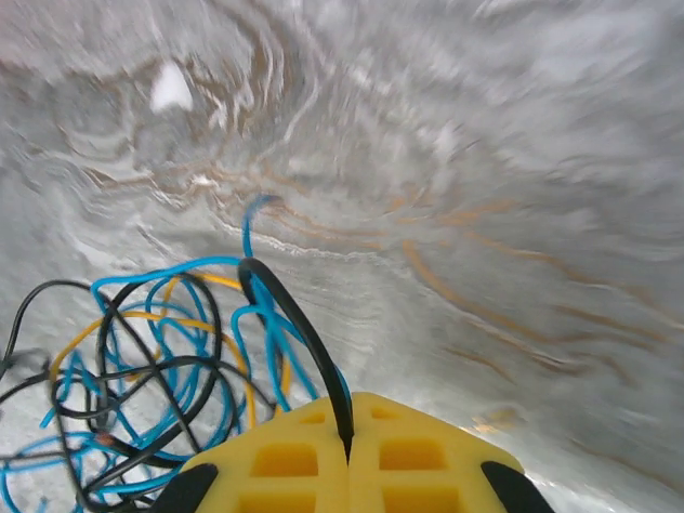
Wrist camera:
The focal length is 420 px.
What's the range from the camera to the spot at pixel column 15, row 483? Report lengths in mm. About 225 mm.
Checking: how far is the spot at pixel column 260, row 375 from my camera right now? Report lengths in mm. About 140 mm.
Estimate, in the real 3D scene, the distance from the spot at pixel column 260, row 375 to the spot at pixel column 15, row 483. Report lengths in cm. About 18.9 cm.
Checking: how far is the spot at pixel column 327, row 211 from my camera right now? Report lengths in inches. About 4.9 in.
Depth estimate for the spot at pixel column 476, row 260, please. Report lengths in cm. About 10.5 cm.
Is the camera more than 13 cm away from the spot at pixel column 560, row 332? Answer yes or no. No.
